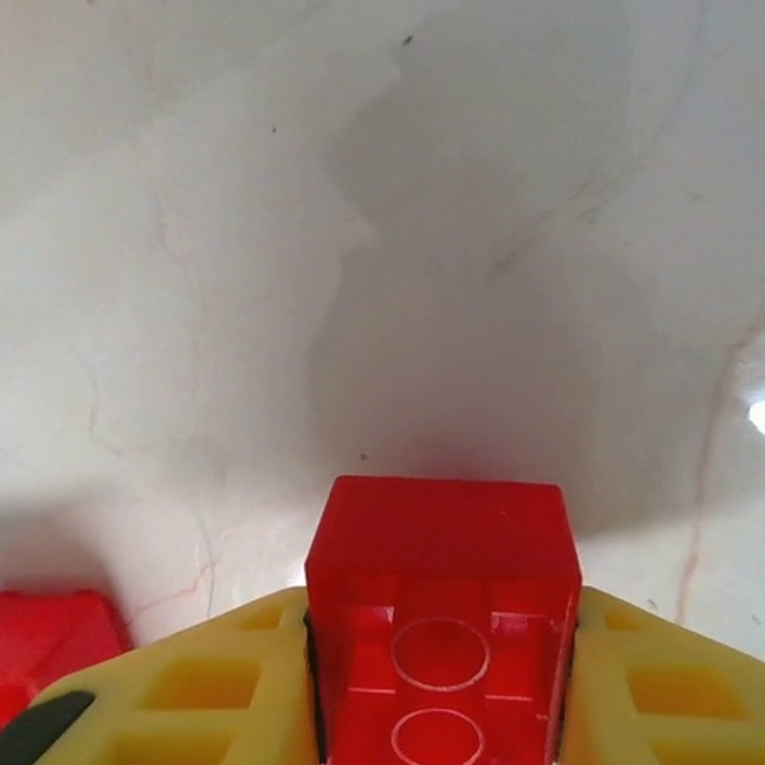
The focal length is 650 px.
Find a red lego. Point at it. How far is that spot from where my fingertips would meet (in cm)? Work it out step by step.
Where the fingertips would meet: pixel (440, 626), depth ≈ 9.4 cm
Red lego: pixel (443, 584), depth ≈ 7.4 cm
Ahead = object depth - fingertip depth = 7.4 - 9.4 = -2.0 cm
Right of the fingertips ≈ 0.0 cm
Down from the fingertips ≈ -1.2 cm
Straight-line distance = sqrt(ahead^2 + right^2 + down^2) = sqrt((-2.0)^2 + 0.0^2 + (-1.2)^2) = 2.3 cm
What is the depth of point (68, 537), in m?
0.12
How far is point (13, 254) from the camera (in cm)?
9.4
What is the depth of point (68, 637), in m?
0.11
